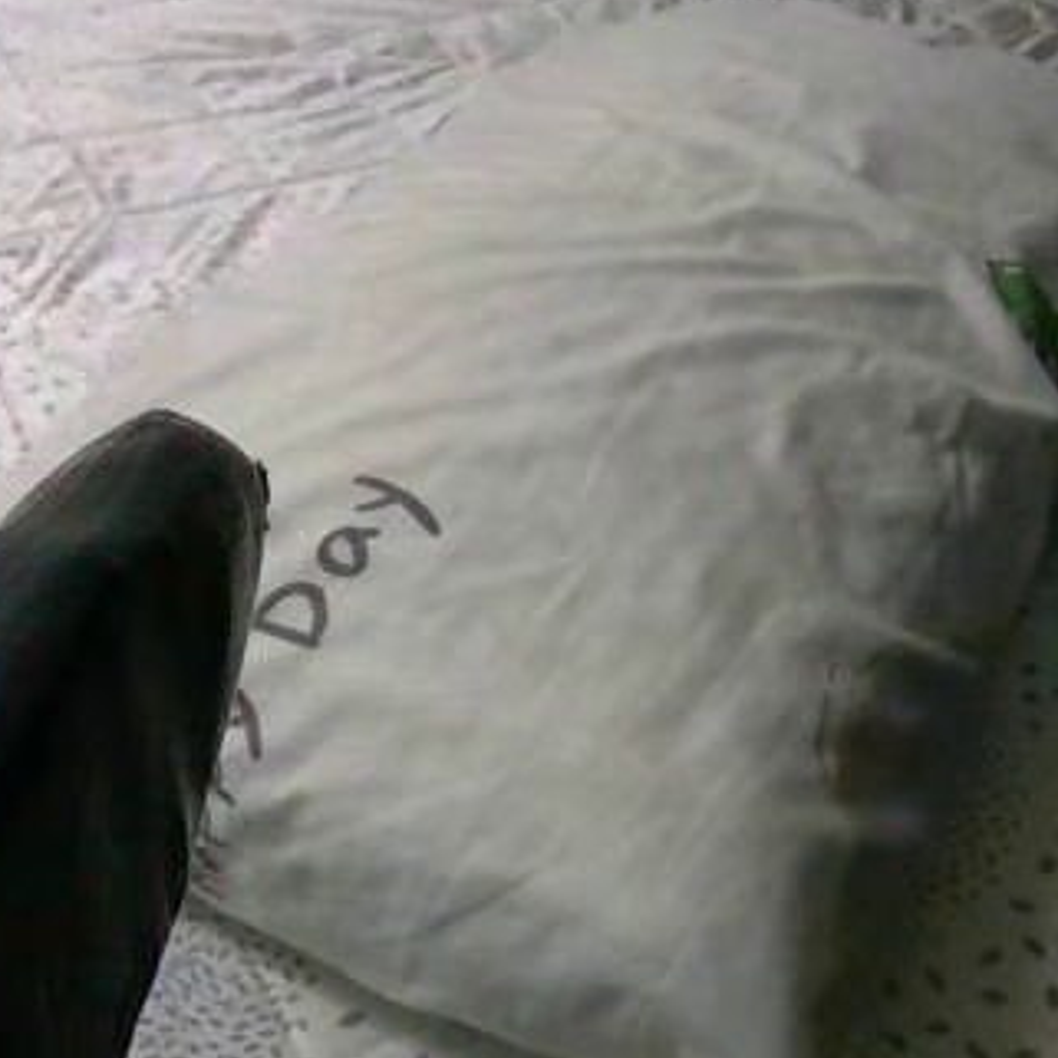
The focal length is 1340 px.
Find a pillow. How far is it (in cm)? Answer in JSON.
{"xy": [654, 318], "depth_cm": 44.3}
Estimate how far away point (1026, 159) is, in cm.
56.7
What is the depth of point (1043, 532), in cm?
48.2
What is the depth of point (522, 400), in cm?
41.6
